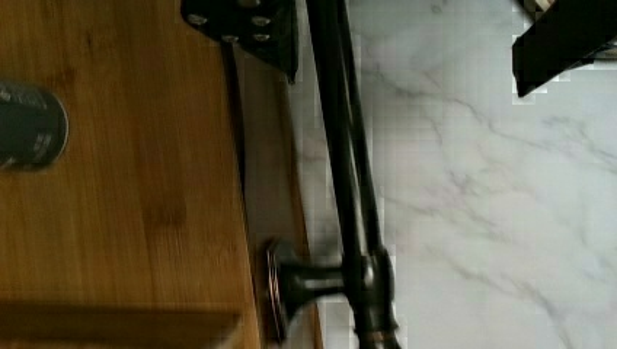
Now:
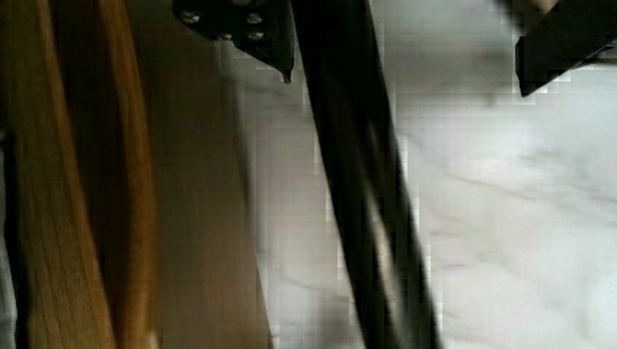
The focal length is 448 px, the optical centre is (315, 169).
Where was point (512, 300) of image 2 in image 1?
[534, 217]
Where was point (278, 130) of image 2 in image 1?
[378, 104]
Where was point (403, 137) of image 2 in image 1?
[463, 109]
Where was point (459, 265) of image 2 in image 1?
[498, 194]
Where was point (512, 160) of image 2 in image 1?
[536, 125]
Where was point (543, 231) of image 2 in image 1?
[556, 172]
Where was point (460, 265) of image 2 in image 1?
[499, 194]
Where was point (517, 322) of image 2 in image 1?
[536, 231]
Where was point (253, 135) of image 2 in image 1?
[362, 108]
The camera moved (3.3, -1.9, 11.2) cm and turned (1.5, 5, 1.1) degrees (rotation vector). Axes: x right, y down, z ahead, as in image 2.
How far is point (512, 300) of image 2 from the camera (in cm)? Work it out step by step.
Same point in image 1: (534, 217)
Lens distortion: small
Without the rotation = (534, 217) rotated by (-1.5, -5, -1.1) degrees = (489, 223)
Parallax in y = 223 - 300 = -77 px
Pixels from centre = 223 - 169 = 54 px
Depth = (focal length * move down - pixels from centre * move ahead) / parallax = (448 * (-1.9) - 54 * 11.2) / (-77) = (-851.2 - 604.8) / (-77) = -1456 / (-77) = 18.9 cm
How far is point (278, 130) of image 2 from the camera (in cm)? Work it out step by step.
Same point in image 1: (378, 104)
Lens distortion: small
Without the rotation = (378, 104) rotated by (-1.5, -5, -1.1) degrees = (337, 116)
Parallax in x = 337 - 278 = 59 px
Pixels from centre = 337 - 315 = 22 px
Depth = (focal length * move right - pixels from centre * move ahead) / parallax = (448 * 3.3 - 22 * 11.2) / 59 = (1478.4 - 246.4) / 59 = 1232 / 59 = 20.9 cm
